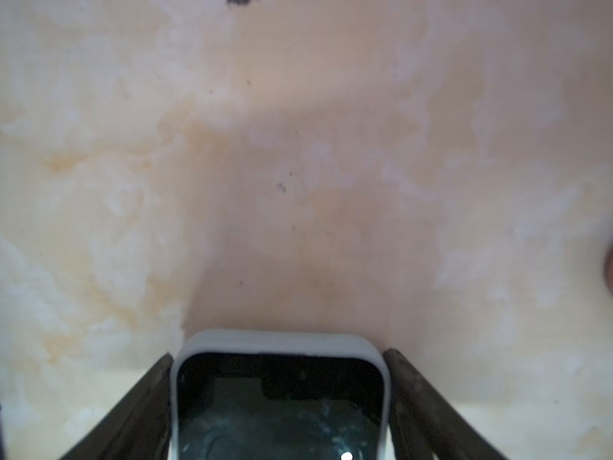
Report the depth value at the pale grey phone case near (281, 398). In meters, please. roughly 0.087 m
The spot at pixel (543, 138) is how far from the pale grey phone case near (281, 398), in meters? roughly 0.115 m
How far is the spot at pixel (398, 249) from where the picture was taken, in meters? roughly 0.095 m
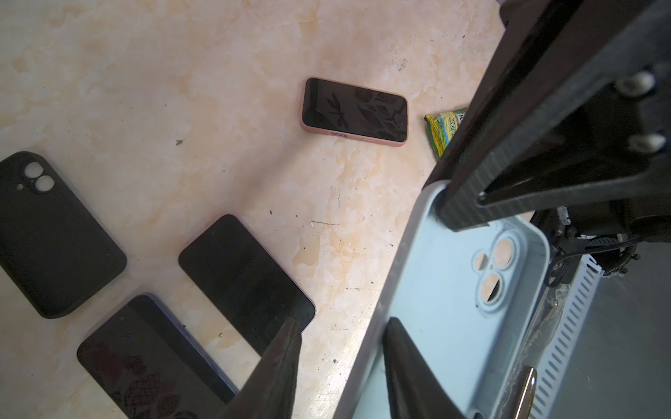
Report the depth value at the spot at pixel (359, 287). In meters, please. roughly 0.281 m
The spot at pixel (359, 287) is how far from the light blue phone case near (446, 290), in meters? roughly 0.187 m
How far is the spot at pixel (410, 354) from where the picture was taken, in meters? roughly 0.072 m
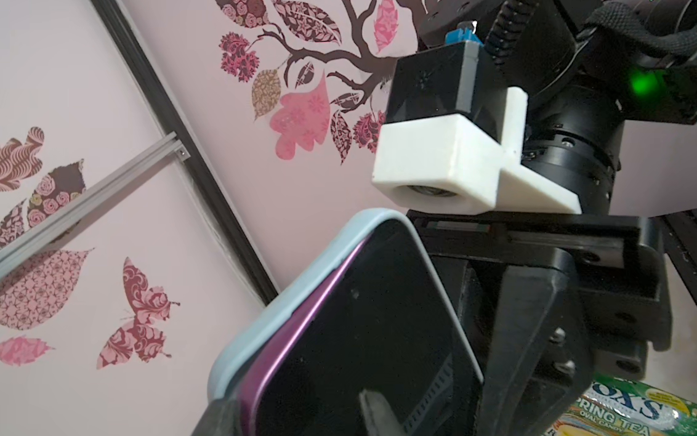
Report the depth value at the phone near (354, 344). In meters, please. roughly 0.110 m
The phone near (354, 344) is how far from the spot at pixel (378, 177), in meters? roughly 0.051 m
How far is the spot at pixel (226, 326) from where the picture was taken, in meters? roughly 0.890 m
